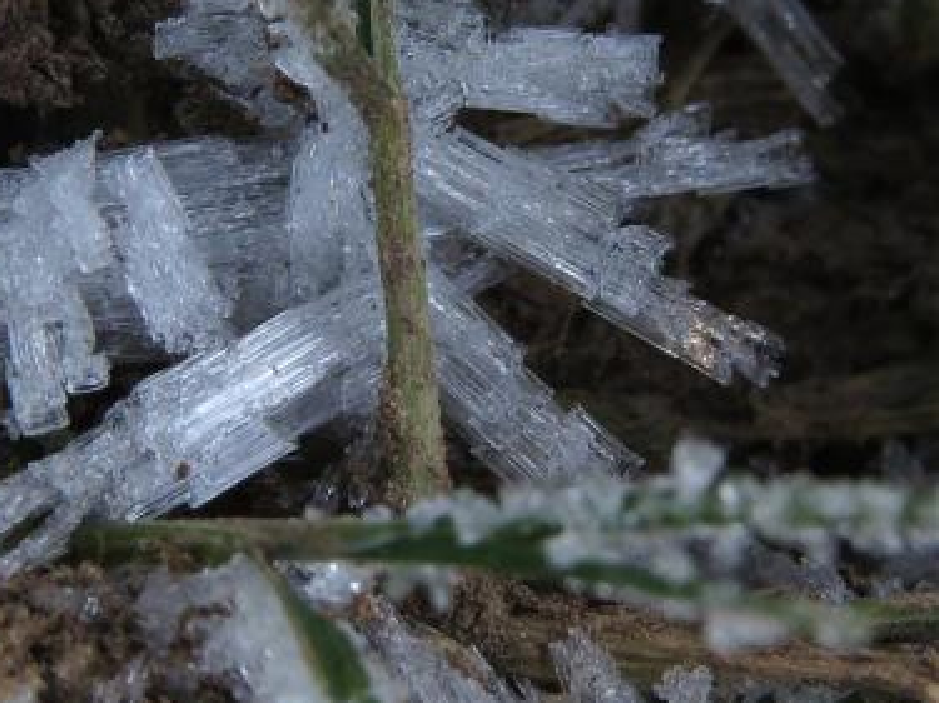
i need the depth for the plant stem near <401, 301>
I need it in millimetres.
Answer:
142 millimeters or so.
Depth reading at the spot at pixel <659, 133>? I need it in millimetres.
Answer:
About 166 millimeters from the camera.
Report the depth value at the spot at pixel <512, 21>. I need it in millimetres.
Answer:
Somewhere near 164 millimeters.
